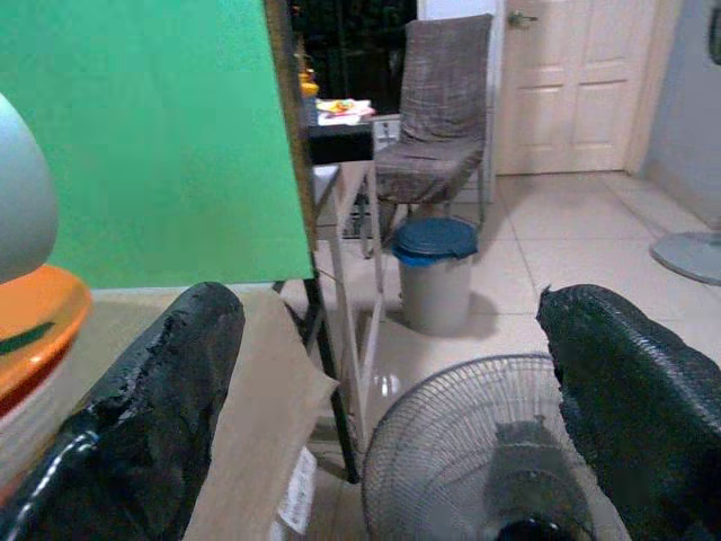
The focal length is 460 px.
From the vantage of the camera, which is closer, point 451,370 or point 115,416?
point 115,416

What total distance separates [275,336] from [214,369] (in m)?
0.304

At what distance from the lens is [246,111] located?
0.325 metres

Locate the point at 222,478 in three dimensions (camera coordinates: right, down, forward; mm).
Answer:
(-82, 128, 276)

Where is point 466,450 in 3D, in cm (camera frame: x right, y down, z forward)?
(13.5, 23.2, 57.5)

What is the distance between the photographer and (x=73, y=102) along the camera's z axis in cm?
33.6

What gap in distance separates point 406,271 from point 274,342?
2.797 ft

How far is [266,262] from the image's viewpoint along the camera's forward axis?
0.389 m

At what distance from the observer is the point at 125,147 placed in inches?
13.76

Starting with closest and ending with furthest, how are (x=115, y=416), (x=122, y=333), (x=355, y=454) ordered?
(x=115, y=416) → (x=122, y=333) → (x=355, y=454)

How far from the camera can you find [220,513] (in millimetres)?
266

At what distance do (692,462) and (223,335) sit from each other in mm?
76

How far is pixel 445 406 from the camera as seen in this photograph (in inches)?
22.33

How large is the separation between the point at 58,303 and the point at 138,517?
254 millimetres

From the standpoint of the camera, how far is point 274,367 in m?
0.366

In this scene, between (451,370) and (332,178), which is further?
(332,178)

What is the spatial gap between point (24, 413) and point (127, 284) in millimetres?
210

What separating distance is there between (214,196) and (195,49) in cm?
10.6

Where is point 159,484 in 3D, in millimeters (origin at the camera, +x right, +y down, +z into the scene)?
(-28, 31, 64)

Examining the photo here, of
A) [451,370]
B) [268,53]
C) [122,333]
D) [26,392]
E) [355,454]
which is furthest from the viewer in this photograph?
[355,454]

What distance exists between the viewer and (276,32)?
0.317 m

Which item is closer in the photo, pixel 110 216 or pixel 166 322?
pixel 166 322

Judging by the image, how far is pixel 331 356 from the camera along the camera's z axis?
75.9cm
